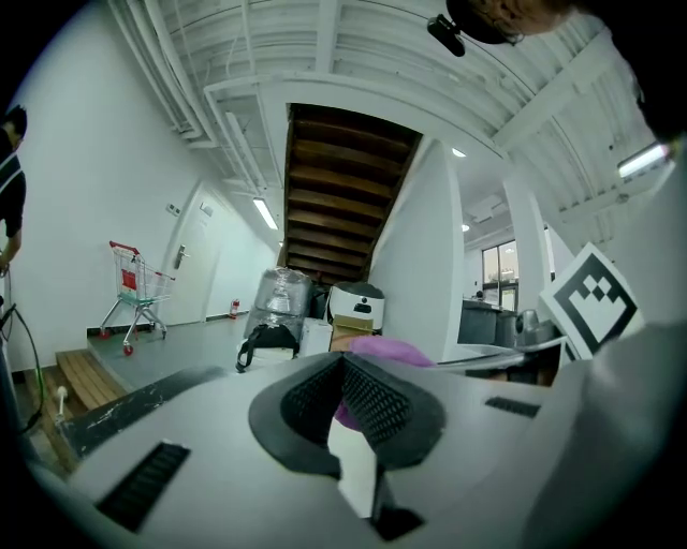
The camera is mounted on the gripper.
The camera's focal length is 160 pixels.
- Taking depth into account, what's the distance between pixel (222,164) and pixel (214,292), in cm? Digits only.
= 219.1
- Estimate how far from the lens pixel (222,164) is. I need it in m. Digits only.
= 1.830
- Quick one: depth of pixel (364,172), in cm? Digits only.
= 156.7
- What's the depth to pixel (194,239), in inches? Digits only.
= 73.2
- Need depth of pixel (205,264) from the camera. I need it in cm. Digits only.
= 220.2
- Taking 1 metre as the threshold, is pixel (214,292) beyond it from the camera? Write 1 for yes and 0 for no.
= 1
